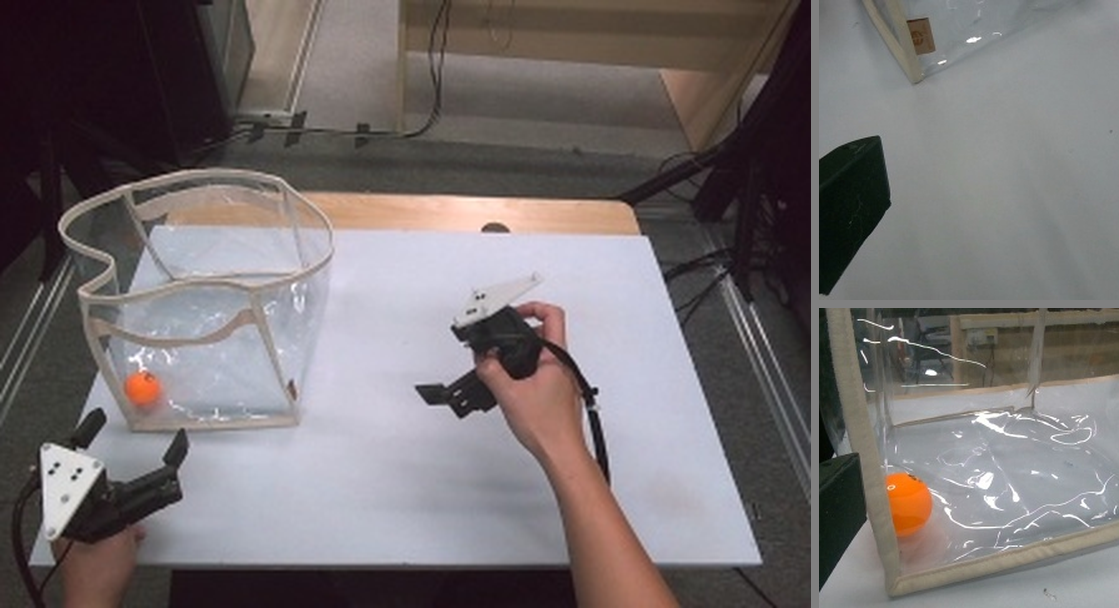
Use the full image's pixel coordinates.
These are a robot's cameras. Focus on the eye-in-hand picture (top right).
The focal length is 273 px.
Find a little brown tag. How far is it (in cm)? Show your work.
Position in the image: (919, 35)
Edge pixels: (917, 19), (925, 53)
Size in the image = √((925 − 917)² + (53 − 19)²) = 35 px
Physical size ≈ 2.9 cm
Distance = focal length × physical size ÷ size in the image = 273 × 2.9 ÷ 35 = 22.6 cm
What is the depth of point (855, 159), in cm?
7.2
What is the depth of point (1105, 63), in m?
0.247
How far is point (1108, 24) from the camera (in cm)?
26.7
